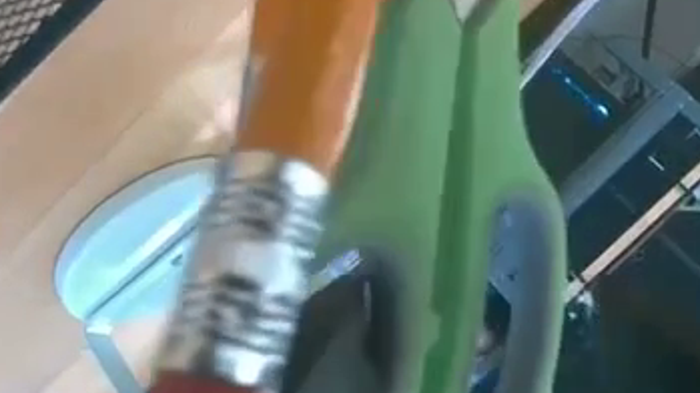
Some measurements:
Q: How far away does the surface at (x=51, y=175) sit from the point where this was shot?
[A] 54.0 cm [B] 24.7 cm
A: B
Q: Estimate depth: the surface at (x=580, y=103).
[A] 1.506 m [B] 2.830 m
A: B
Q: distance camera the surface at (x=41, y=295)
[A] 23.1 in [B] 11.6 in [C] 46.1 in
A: B
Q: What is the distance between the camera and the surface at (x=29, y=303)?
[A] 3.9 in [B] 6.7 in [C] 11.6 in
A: C
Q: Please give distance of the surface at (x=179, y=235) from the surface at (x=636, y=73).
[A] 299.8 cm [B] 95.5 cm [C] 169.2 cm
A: A
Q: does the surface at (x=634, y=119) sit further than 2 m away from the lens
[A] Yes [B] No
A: A
